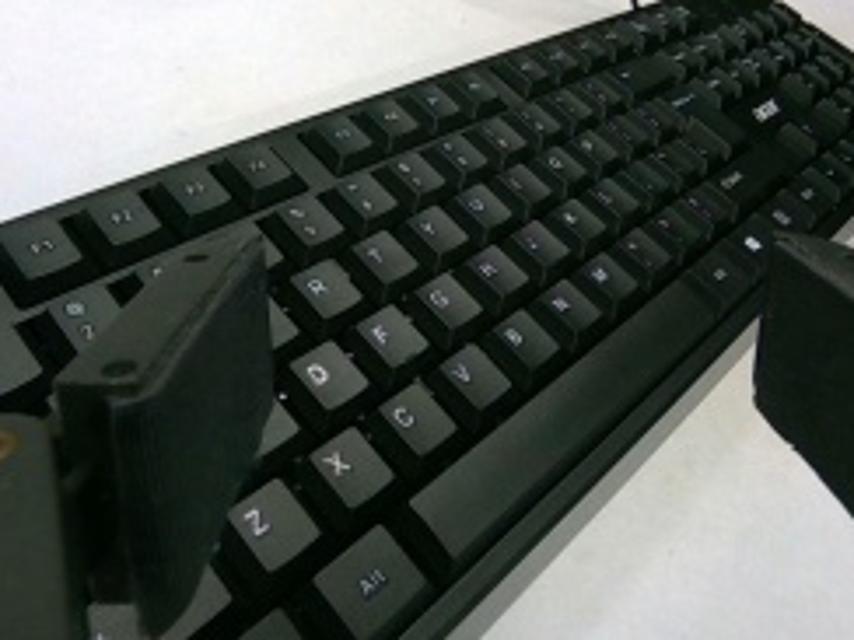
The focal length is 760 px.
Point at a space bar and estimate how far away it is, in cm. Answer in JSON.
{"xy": [477, 498], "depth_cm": 15.8}
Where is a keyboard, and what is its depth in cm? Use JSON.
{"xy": [512, 218], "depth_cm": 21.8}
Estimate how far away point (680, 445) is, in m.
0.205
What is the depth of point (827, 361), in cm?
8.3
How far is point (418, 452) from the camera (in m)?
0.159
